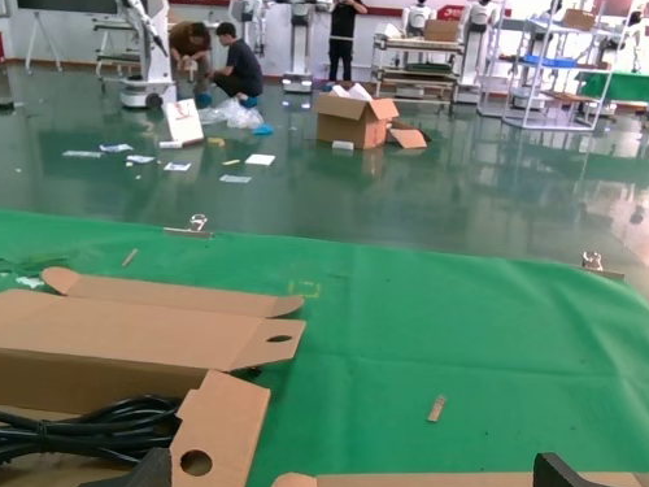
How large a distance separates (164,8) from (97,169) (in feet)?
6.031

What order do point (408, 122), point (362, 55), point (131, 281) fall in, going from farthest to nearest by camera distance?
point (362, 55) > point (408, 122) > point (131, 281)

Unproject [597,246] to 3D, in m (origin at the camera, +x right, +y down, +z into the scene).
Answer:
(1.458, 0.014, 2.705)

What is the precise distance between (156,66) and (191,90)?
16.92 inches

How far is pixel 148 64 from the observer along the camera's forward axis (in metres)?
4.636

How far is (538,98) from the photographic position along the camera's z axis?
5014mm

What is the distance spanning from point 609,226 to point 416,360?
2.919 m

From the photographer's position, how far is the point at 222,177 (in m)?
3.355

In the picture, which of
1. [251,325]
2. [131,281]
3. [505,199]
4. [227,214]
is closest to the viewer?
[251,325]

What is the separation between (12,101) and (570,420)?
5411 millimetres

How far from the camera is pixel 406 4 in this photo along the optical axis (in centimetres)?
541.8

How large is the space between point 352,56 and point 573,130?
2437 mm

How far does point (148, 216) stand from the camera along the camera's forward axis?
2.751 meters

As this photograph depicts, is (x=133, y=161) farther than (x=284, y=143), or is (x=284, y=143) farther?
(x=284, y=143)

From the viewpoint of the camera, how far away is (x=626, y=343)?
55.1 cm

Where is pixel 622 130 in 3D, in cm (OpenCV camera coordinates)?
(296.7, -112.6, 504.3)

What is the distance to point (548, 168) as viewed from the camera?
12.676 feet

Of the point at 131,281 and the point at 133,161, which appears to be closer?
the point at 131,281

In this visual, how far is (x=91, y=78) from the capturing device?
5626 mm

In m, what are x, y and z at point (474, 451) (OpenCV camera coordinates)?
(0.120, 0.166, 0.405)

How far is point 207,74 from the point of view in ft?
15.376

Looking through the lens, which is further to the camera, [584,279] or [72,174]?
[72,174]

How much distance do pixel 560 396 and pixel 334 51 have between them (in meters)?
5.536
